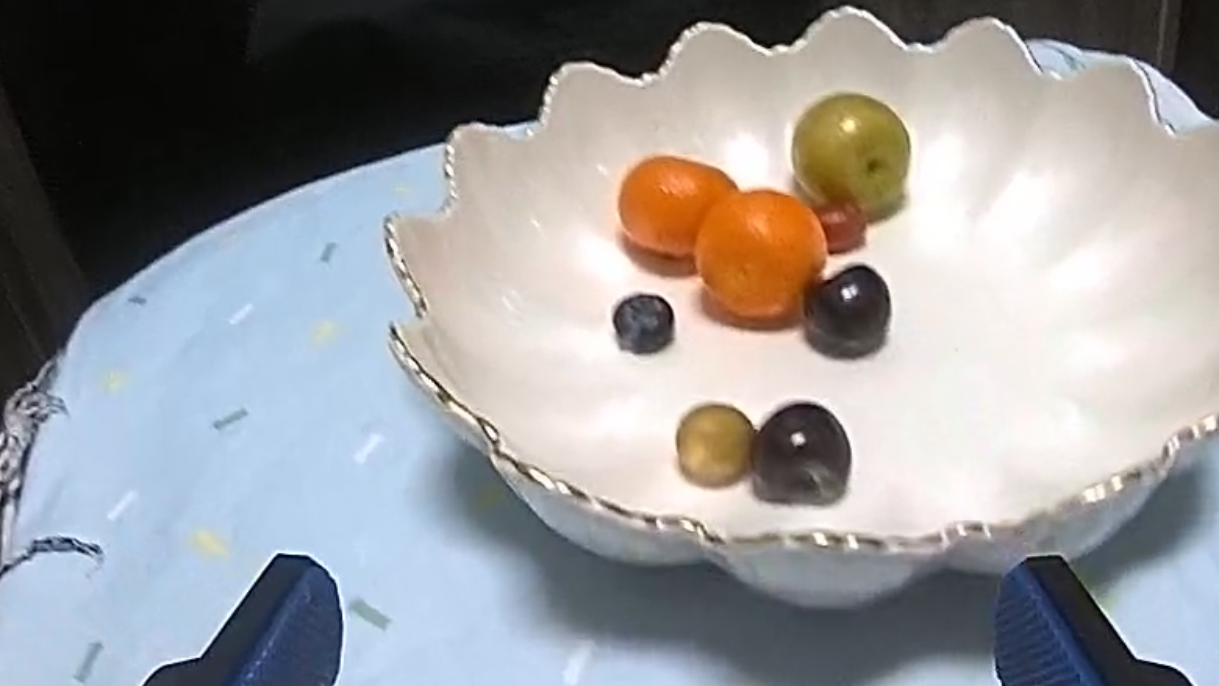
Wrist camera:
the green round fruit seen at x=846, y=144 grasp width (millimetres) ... 48
